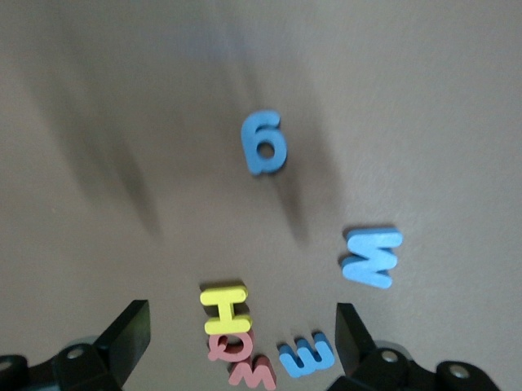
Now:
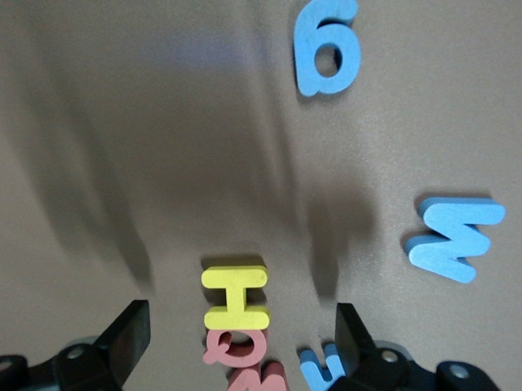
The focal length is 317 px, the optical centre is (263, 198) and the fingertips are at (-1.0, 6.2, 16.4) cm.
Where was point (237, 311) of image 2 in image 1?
[227, 320]
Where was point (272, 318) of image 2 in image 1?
[254, 323]
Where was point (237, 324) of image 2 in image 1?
[228, 329]
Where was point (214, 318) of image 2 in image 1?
[211, 326]
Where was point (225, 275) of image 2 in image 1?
[216, 295]
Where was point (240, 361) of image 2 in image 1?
[235, 357]
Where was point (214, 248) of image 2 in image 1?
[207, 276]
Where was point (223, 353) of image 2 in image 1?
[222, 351]
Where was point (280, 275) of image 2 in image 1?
[256, 292]
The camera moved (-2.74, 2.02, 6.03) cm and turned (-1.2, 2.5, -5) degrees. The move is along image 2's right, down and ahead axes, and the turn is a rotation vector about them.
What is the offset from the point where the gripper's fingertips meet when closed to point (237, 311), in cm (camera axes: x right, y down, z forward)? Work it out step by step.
Match in image 1: (227, 320)
Lens distortion: small
With the camera's turn undone = (227, 320) rotated by (1.2, -2.5, 5) degrees = (203, 309)
Shift in x = 203 - 237 = -34 px
Pixels from centre = 203 - 263 = -60 px
Depth = (focal length * move right - pixels from centre * move ahead) / shift = (317 * (-2.74) - (-60) * 6.03) / (-34) = (-868.58 - (-361.8)) / (-34) = -506.78 / (-34) = 14.9 cm
Right of the camera = (x - centre x) * depth / focal length = (237 - 263) * 14.9 / 317 = -1.2 cm
Down from the camera = (y - centre y) * depth / focal length = (311 - 198) * 14.9 / 317 = 5.3 cm
Offset = (right, down, depth) - fingertips = (-1.2, 5.3, 14.9) - (-1.0, 6.2, 16.4) = (-0.2, -0.9, -1.5) cm
Is that point where the fingertips would close? maybe
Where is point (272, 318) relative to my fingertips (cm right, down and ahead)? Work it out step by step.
Match in image 1: (254, 323)
Lens distortion: small
With the camera's turn undone = (254, 323) rotated by (1.2, -2.5, 5) degrees = (230, 314)
Shift in x = 230 - 272 = -42 px
Pixels from centre = 230 - 263 = -33 px
Depth = (focal length * move right - pixels from centre * move ahead) / shift = (317 * (-2.74) - (-33) * 6.03) / (-42) = (-868.58 - (-198.99)) / (-42) = -669.59 / (-42) = 15.9 cm
Right of the camera = (x - centre x) * depth / focal length = (272 - 263) * 15.9 / 317 = 0.5 cm
Down from the camera = (y - centre y) * depth / focal length = (318 - 198) * 15.9 / 317 = 6.0 cm
Offset = (right, down, depth) - fingertips = (0.5, 6.0, 15.9) - (-1.0, 6.2, 16.4) = (1.5, -0.2, -0.5) cm
Is that point where the fingertips would close? yes
